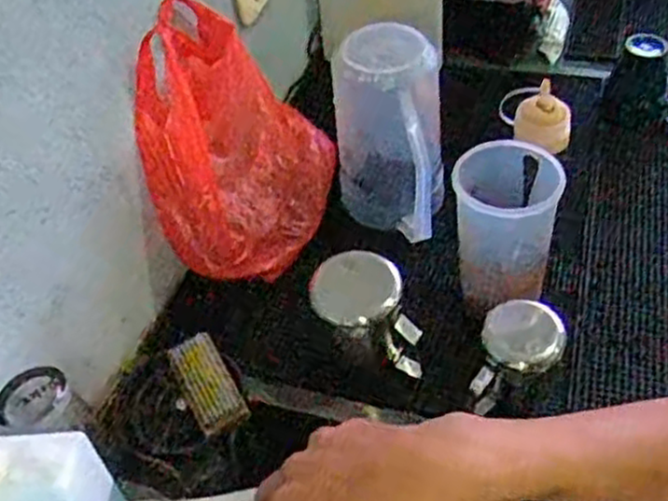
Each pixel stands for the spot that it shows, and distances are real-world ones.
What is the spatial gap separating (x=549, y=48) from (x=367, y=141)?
0.463 meters

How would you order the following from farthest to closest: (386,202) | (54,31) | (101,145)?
(386,202) → (101,145) → (54,31)

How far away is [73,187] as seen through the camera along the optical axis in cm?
68.1

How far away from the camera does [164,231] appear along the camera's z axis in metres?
0.821

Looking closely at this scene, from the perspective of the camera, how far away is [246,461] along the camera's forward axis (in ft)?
2.314

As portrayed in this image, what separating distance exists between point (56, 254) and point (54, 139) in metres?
0.106

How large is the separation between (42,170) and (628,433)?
0.503 m

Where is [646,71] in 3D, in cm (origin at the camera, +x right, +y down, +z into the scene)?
(46.4, -26.7, 106.0)

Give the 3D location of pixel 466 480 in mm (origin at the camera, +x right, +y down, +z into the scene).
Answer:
(70, 120, 389)

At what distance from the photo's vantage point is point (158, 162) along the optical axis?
77.1 centimetres

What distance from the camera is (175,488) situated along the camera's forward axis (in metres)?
0.692

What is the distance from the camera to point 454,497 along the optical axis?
387 mm

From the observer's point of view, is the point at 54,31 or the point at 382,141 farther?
the point at 382,141

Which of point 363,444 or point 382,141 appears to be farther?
point 382,141

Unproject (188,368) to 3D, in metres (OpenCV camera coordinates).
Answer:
(-0.144, 0.116, 0.742)

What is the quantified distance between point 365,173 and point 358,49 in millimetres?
160

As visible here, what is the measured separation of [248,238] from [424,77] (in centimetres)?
26.1

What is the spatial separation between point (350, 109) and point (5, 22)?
1.234 ft

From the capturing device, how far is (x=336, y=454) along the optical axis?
417 mm

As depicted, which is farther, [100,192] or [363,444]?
[100,192]

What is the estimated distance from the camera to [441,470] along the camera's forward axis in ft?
1.279

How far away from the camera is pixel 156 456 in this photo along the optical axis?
0.710 meters

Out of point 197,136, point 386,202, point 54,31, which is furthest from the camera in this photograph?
point 386,202
